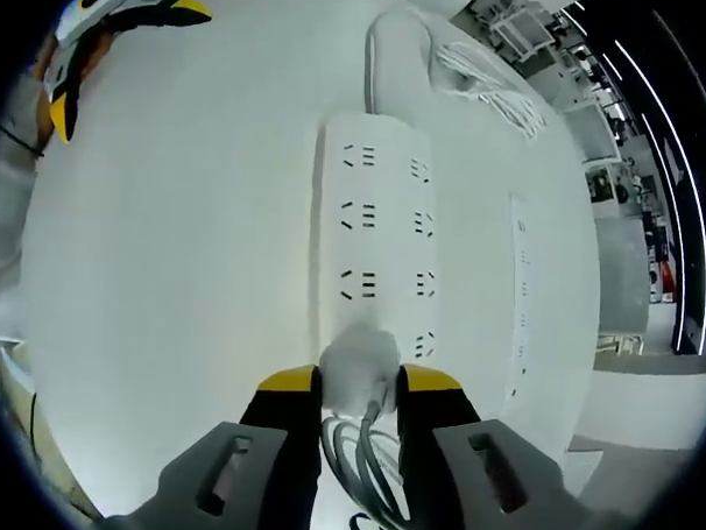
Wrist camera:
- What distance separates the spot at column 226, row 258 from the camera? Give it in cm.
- 15.4cm
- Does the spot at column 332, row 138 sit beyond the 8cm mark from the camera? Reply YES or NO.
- YES
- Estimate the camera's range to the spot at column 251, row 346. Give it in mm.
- 155mm
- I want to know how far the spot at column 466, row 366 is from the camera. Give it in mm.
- 223mm
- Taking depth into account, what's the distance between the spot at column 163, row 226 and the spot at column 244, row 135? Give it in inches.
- 3.6in
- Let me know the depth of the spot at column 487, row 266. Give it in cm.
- 24.3cm
